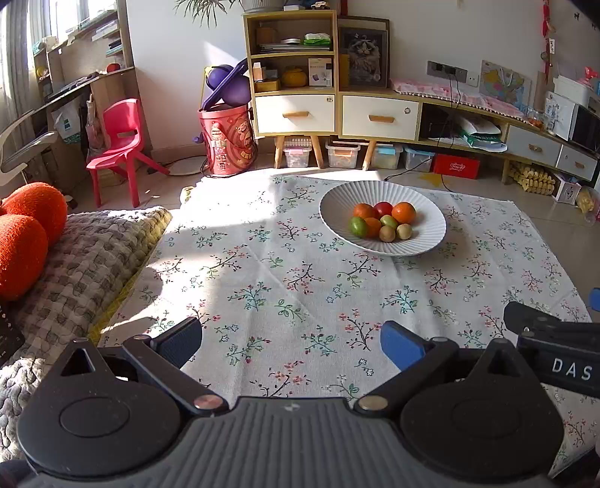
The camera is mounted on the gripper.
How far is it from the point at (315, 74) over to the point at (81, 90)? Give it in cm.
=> Roughly 137.7 cm
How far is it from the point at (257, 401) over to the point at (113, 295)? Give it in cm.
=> Roughly 40.6 cm
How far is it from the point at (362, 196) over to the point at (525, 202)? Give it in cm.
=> Roughly 138.8 cm
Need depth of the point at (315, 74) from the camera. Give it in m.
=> Roughly 1.151 m
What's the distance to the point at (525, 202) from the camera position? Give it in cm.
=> Roughly 115.1 cm
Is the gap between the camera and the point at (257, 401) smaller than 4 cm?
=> No
